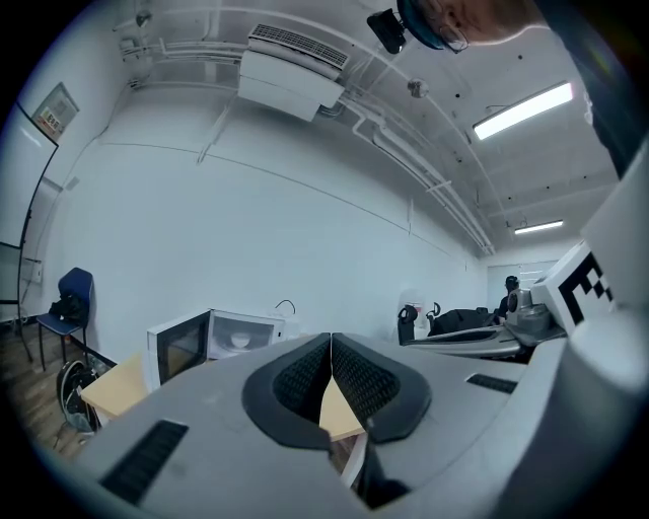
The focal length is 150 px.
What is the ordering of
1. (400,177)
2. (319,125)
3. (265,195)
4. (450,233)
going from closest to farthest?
(265,195) → (319,125) → (400,177) → (450,233)

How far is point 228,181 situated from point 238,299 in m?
0.944

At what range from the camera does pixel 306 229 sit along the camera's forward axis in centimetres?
131.8

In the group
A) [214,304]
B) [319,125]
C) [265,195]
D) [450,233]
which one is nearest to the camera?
[214,304]

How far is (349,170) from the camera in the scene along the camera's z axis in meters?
1.632

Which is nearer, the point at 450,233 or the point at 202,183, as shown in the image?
the point at 202,183

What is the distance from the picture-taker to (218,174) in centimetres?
101.4

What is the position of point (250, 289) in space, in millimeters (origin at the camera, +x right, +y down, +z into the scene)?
(-568, 235, 1061)

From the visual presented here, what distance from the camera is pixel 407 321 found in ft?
4.115

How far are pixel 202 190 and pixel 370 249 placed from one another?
165.1 cm

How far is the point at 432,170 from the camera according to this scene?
148.6cm

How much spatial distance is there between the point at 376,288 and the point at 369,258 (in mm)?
326

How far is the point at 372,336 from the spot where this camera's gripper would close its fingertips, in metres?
1.653

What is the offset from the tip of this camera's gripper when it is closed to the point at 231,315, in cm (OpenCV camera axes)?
(-40.4, 18.7, 44.4)

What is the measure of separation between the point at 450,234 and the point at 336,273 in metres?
2.875

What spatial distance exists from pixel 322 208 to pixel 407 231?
1.260 meters

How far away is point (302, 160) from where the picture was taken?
1.382m

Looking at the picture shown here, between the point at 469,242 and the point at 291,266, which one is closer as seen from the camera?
the point at 291,266

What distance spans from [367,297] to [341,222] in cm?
80.6

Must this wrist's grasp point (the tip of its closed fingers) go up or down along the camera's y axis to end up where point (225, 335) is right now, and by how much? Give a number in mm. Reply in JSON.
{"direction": "down", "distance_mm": 309}

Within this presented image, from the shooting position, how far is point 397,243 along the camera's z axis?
5.950ft

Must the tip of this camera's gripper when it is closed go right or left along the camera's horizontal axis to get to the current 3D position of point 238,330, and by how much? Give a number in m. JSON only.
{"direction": "left", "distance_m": 0.425}

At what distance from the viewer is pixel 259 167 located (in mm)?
1181

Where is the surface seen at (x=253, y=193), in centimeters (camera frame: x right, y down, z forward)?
(-61.4, -53.8, 114.0)

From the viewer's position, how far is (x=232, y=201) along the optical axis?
106.0 centimetres

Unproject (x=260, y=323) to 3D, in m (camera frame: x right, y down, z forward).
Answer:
(-0.307, 0.302, 0.636)
